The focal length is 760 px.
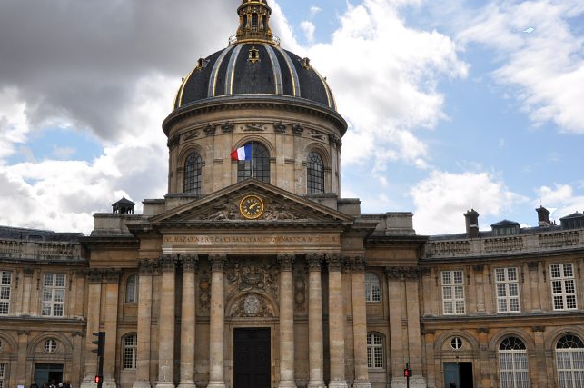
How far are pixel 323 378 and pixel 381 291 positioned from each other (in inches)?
319

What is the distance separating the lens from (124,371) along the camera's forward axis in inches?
1971

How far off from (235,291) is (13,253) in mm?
15964

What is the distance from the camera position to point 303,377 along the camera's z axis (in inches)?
1838

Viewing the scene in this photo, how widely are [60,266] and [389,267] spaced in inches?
886

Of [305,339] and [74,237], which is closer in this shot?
[305,339]

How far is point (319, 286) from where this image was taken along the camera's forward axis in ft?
153

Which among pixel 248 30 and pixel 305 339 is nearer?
pixel 305 339

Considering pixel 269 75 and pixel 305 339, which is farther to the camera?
pixel 269 75

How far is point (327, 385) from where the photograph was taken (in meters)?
45.9

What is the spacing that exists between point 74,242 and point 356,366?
2164 centimetres

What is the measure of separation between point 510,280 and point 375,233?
370 inches

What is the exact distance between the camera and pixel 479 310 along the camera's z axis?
5180 centimetres

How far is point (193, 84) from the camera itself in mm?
58955

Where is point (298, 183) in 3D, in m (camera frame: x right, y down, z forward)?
(0.45, -0.79, 55.27)

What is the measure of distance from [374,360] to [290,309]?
26.6ft

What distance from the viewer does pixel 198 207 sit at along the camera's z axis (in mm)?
46560

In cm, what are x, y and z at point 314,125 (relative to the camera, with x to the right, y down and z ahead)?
(170, -513, 5737)

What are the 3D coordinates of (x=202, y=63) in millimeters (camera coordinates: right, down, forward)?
(-7117, -10353, 59969)

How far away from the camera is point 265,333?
156ft

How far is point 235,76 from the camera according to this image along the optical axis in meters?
57.1
